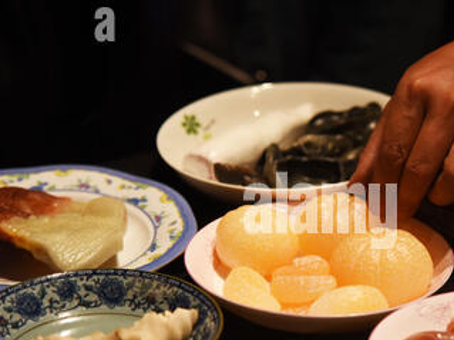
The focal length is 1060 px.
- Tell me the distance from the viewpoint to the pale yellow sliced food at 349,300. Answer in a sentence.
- Relative to the camera, the pale yellow sliced food at 349,300 sits at a depth of 687 mm.
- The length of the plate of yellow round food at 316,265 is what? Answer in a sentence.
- The estimate for the length of the plate of yellow round food at 316,265 is 185 mm.
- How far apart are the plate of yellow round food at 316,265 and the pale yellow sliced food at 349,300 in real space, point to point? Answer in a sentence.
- Going straight from the plate of yellow round food at 316,265 to the pale yellow sliced food at 349,300 covers 60 mm.
